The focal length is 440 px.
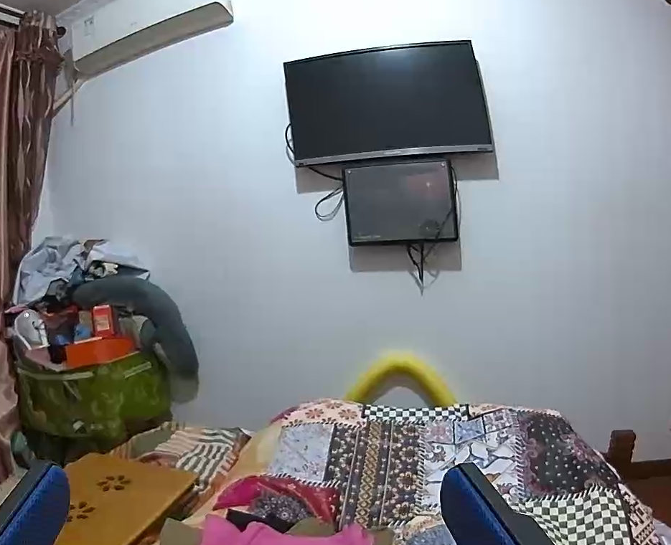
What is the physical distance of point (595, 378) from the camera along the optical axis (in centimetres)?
147.6

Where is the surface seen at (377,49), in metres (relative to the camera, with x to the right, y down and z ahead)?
(0.187, -0.841, 1.516)

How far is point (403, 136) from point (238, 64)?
76.7 centimetres

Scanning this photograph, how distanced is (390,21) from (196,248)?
1.241 meters

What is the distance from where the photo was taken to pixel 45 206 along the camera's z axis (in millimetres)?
1928

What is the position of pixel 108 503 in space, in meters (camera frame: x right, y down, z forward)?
(-0.440, 0.453, 0.705)

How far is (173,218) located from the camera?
1.807m

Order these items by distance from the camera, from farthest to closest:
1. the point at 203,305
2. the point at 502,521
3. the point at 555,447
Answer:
the point at 203,305 → the point at 555,447 → the point at 502,521

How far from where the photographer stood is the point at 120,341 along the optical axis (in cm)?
154.8

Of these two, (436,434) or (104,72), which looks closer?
(436,434)

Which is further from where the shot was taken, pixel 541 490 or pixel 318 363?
pixel 318 363

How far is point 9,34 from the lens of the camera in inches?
64.24

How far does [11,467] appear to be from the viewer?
1265 millimetres

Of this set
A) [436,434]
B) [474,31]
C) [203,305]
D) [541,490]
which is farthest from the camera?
[203,305]

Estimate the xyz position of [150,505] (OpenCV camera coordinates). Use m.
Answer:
(-0.352, 0.450, 0.721)

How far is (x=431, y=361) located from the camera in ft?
5.281

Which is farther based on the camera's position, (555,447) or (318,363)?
(318,363)

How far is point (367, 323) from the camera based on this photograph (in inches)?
65.27

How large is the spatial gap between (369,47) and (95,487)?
1708mm

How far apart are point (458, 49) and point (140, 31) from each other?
4.392 feet

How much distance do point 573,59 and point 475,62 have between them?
17.23 inches

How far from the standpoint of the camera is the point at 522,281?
1.526 m

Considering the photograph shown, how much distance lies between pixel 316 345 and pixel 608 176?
1.338m
